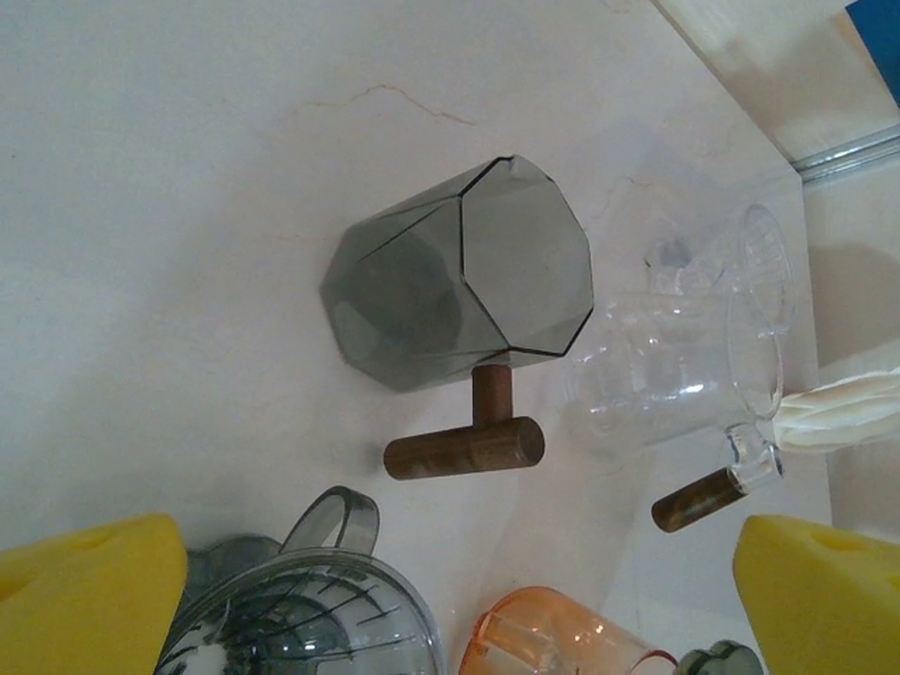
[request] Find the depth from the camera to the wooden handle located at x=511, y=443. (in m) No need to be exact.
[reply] 0.21
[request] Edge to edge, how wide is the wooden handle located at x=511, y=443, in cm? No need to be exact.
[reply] 2
